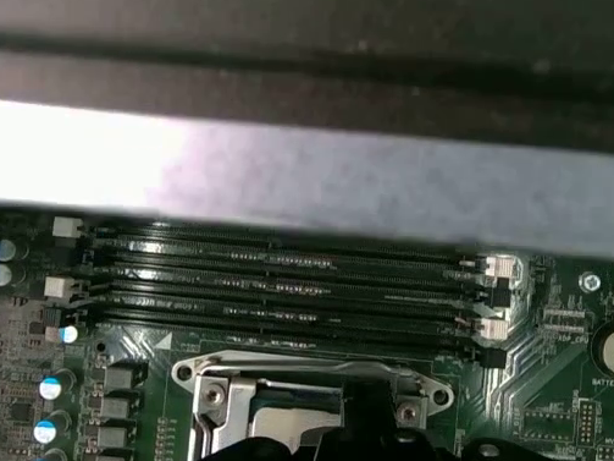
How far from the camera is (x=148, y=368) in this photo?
183mm

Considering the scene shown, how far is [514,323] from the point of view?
176mm

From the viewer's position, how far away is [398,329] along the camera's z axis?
176 millimetres

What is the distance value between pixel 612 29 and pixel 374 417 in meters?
0.112

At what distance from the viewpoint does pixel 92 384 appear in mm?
183

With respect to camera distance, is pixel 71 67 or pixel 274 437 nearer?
pixel 71 67

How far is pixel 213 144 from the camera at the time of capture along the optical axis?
3.2 centimetres

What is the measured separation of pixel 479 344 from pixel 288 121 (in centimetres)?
15.3

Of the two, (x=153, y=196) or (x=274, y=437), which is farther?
(x=274, y=437)

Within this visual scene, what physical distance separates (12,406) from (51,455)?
0.023 metres

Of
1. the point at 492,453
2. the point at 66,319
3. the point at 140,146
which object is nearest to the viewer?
the point at 140,146

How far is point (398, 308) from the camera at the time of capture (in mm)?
176

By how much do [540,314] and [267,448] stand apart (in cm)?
11.9

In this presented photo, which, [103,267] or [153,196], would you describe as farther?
[103,267]

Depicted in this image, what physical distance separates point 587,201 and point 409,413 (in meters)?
0.158

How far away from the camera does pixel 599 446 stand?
17.4cm

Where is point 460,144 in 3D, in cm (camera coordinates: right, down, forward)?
(1.0, -0.6, 3.1)

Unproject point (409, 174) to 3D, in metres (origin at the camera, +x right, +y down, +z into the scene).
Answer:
(0.007, -0.004, 0.031)

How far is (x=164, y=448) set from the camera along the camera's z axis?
0.181m

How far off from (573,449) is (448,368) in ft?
0.180

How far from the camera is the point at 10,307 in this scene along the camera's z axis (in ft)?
0.609

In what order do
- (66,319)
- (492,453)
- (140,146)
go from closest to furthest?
(140,146), (492,453), (66,319)

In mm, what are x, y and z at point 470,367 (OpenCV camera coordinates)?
(60, 50, 176)
